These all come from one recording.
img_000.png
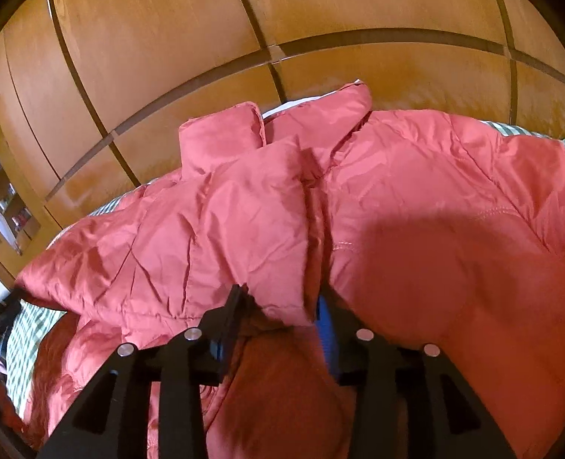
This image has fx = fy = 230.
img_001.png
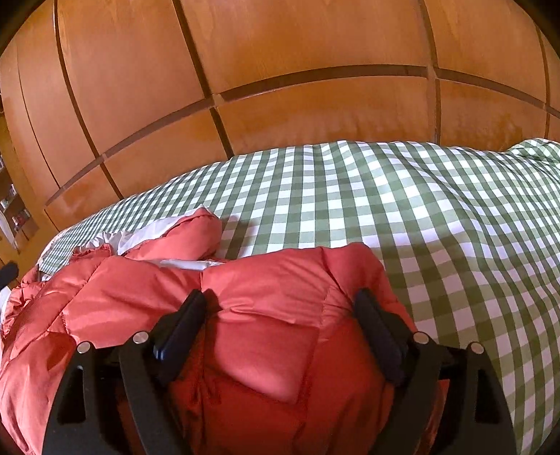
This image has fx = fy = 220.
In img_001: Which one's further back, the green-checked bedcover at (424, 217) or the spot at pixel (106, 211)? the spot at pixel (106, 211)
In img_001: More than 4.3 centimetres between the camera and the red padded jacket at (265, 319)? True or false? true
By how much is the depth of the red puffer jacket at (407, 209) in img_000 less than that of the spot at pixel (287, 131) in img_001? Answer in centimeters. 21.0 centimetres
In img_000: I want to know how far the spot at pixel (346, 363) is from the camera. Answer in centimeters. 6.3 centimetres
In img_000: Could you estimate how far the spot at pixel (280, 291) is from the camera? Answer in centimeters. 10.4 centimetres
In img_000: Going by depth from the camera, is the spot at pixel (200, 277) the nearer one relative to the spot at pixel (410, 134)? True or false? true
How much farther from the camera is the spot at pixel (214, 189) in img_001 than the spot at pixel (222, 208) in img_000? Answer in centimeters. 18.9 centimetres
